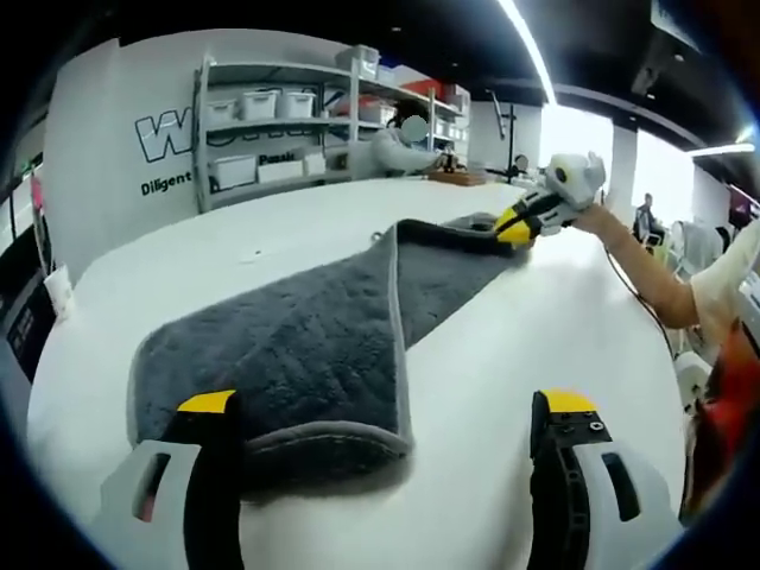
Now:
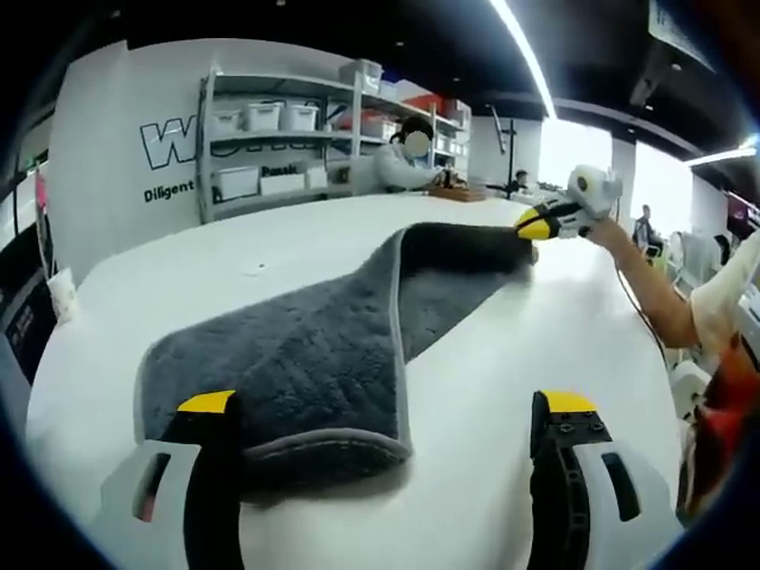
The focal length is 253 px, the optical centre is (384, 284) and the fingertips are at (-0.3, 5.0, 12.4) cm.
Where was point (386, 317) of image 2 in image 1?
[385, 301]
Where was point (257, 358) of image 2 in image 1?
[249, 346]
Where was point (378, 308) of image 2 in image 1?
[376, 291]
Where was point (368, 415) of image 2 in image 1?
[365, 405]
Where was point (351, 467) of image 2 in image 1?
[347, 464]
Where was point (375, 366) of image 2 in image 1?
[373, 352]
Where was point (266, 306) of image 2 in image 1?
[261, 293]
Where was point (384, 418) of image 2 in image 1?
[382, 408]
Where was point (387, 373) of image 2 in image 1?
[386, 360]
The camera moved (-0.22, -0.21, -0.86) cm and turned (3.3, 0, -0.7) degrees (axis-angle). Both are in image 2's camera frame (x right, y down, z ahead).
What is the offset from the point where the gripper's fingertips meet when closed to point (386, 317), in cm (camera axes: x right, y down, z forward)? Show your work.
Same point in image 1: (385, 301)
Lens distortion: small
Without the rotation = (385, 301) rotated by (-3.3, 0, 0.7) degrees = (385, 316)
Shift in x = 385 − 386 = -1 px, too small to triangulate
Depth ≈ 23.3 cm
Right of the camera = (x − centre x) × depth / focal length = (386 − 384) × 23.3 / 253 = 0.2 cm
Down from the camera = (y − centre y) × depth / focal length = (317 − 284) × 23.3 / 253 = 3.0 cm
Offset = (right, down, depth) − fingertips = (0.2, 3.0, 23.3) − (-0.3, 5.0, 12.4) = (0.5, -2.0, 10.9) cm
Between the fingers? no
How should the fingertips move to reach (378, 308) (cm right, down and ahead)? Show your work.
Same point in image 1: (376, 291)
Lens distortion: small
Without the rotation = (376, 291) rotated by (-3.3, 0, 0.7) degrees = (376, 306)
Shift in x = 376 − 378 = -2 px, too small to triangulate
Depth ≈ 24.8 cm
Right of the camera = (x − centre x) × depth / focal length = (378 − 384) × 24.8 / 253 = -0.6 cm
Down from the camera = (y − centre y) × depth / focal length = (308 − 284) × 24.8 / 253 = 2.4 cm
Offset = (right, down, depth) − fingertips = (-0.6, 2.4, 24.8) − (-0.3, 5.0, 12.4) = (-0.3, -2.6, 12.4) cm
Between the fingers? no
